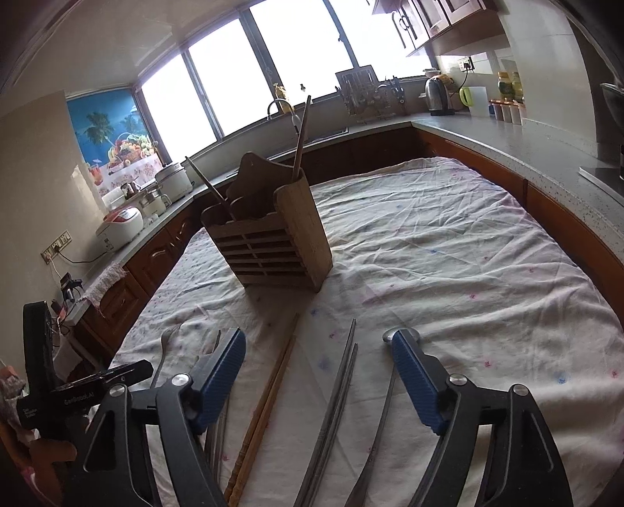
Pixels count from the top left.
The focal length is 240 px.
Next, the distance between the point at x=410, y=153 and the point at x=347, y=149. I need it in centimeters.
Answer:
The distance is about 33.8 cm.
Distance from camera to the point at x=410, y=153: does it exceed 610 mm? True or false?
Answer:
True
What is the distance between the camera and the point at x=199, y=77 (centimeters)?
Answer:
Roughly 147.9 cm from the viewpoint.
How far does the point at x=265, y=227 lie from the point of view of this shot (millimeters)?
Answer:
The camera is 268 mm from the point at x=265, y=227.
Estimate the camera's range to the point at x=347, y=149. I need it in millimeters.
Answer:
Approximately 1158 mm.
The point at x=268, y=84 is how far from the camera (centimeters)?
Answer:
It's 152.6 cm away.
